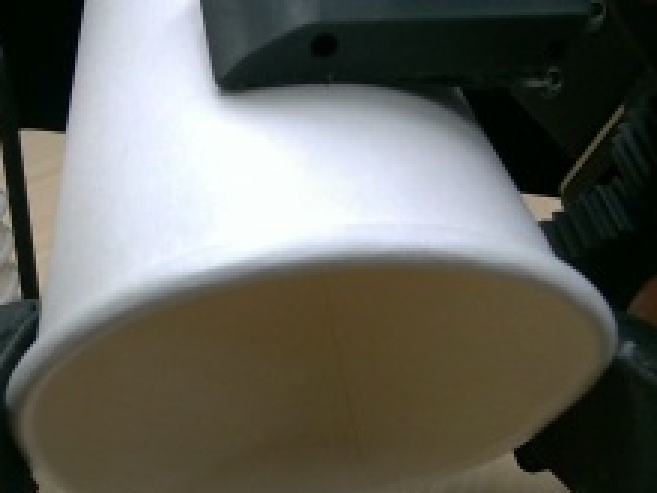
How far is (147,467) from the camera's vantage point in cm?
8.1

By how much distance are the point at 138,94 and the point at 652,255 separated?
10.6 centimetres

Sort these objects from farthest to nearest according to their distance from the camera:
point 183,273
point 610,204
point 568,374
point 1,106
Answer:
1. point 1,106
2. point 610,204
3. point 568,374
4. point 183,273

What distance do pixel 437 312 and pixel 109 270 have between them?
0.107 ft

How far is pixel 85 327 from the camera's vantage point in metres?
0.059

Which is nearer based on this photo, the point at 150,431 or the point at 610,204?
the point at 150,431

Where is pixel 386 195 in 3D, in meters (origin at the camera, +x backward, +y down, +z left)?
(-0.062, -0.005, -0.005)

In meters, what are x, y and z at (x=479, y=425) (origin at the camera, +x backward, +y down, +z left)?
(-0.086, 0.023, -0.019)

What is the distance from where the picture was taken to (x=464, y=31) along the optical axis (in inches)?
2.86

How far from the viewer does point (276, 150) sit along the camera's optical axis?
6.4cm

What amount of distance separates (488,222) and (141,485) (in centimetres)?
5.7

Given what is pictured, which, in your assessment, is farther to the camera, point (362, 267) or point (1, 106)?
point (1, 106)

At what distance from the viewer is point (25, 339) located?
7.9cm

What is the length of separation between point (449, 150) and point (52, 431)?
0.179 ft

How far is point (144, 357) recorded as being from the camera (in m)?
0.064

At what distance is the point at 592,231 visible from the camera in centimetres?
13.9

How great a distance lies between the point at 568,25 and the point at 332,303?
0.041m

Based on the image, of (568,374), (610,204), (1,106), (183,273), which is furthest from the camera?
(1,106)

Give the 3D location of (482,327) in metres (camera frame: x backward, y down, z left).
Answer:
(-0.070, 0.009, -0.016)

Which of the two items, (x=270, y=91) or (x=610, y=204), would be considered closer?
(x=270, y=91)

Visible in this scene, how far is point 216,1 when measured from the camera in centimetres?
7.5

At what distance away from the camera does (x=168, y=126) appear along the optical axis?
69 millimetres

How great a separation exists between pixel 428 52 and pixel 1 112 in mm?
167
